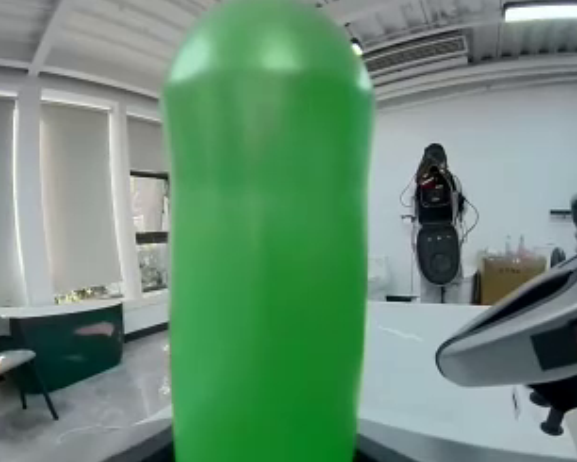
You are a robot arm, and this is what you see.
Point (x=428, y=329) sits 3.7 feet from the camera.
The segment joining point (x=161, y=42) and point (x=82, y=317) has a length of 8.2 feet.
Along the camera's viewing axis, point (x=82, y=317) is 5.3 feet out.
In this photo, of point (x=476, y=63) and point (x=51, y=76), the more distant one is point (x=476, y=63).
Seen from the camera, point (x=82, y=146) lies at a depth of 7.9 feet.
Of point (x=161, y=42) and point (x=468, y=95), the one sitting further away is point (x=468, y=95).
